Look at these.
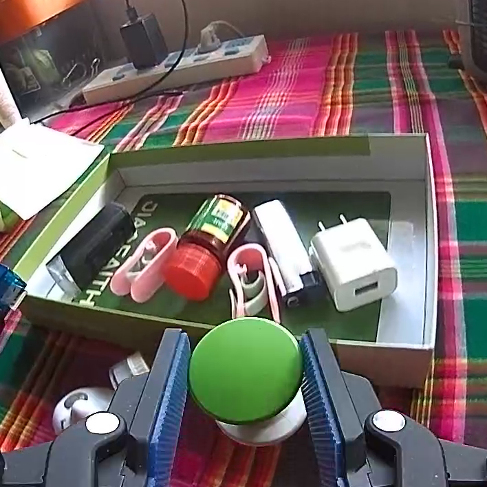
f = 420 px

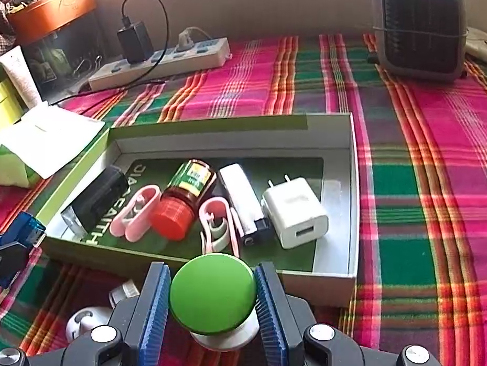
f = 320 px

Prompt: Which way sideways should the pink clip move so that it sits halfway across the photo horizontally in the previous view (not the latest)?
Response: right

